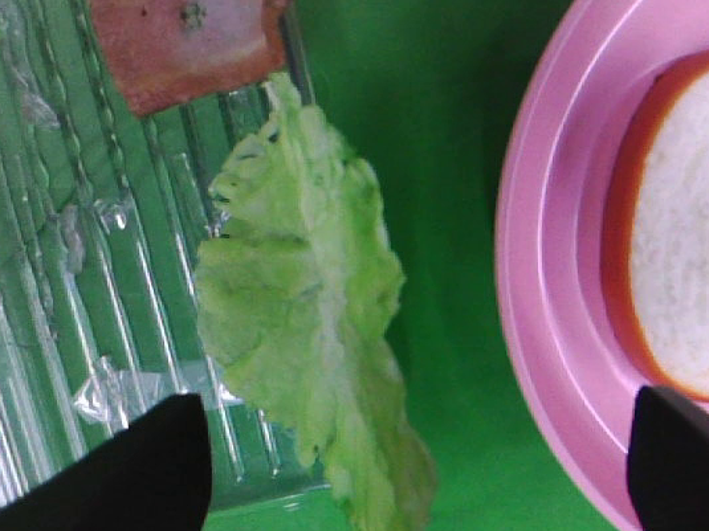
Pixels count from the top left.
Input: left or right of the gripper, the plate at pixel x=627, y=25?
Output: right
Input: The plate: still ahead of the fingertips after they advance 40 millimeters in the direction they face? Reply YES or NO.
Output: YES
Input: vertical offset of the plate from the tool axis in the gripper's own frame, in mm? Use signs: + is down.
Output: -70
